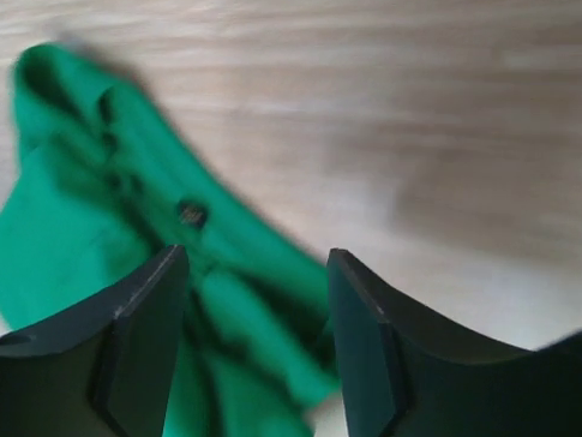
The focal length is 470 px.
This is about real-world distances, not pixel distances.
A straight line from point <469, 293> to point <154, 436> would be 10.9 cm long.
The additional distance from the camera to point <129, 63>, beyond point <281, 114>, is 3.4 cm.
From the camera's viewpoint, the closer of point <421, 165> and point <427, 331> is point <427, 331>.
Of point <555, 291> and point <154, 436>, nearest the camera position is point <154, 436>.
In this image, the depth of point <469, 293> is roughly 16.1 cm.
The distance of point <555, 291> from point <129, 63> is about 18.9 cm.
